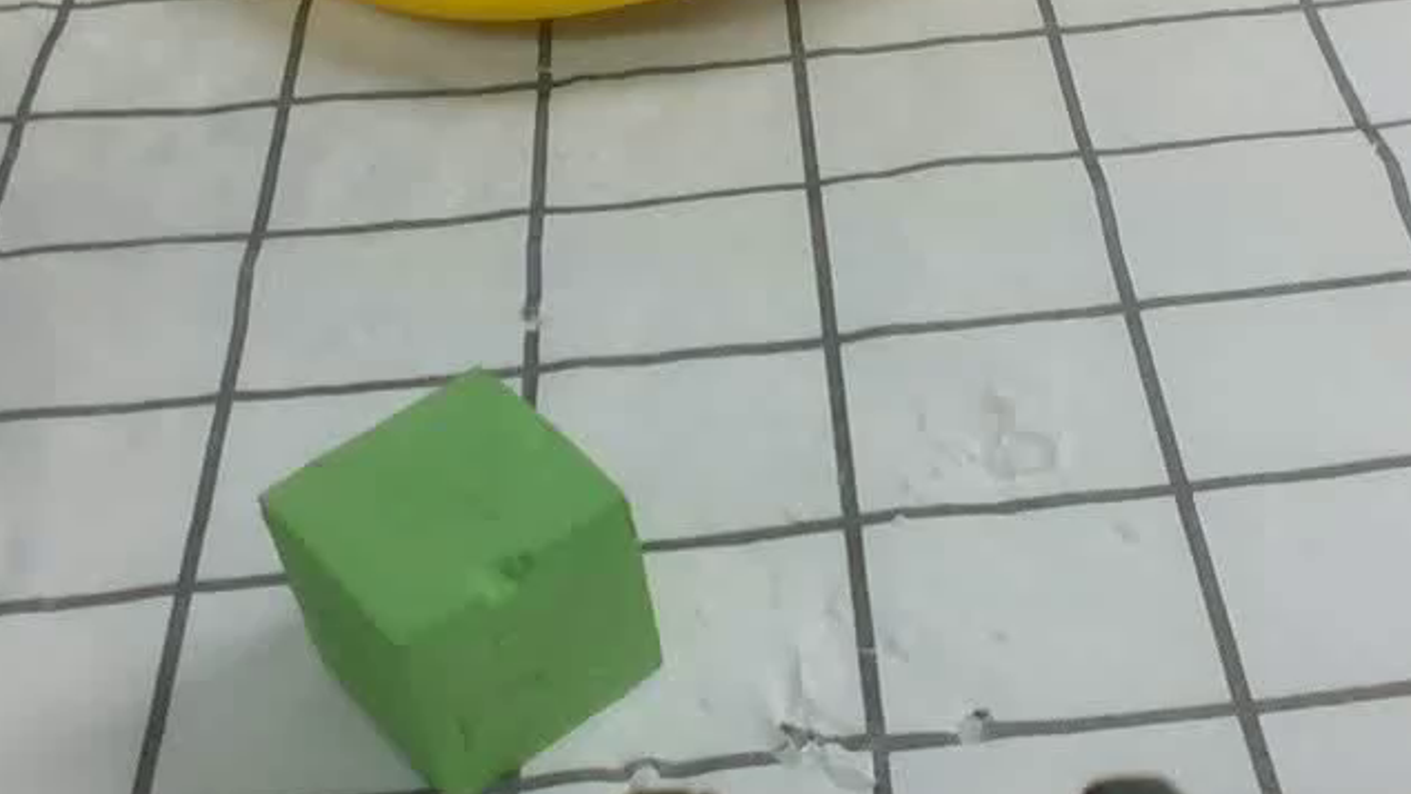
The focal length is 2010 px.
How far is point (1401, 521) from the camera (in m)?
0.282
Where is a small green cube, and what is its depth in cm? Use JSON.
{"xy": [456, 537], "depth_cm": 24.4}
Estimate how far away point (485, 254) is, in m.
0.339
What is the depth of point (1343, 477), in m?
0.289
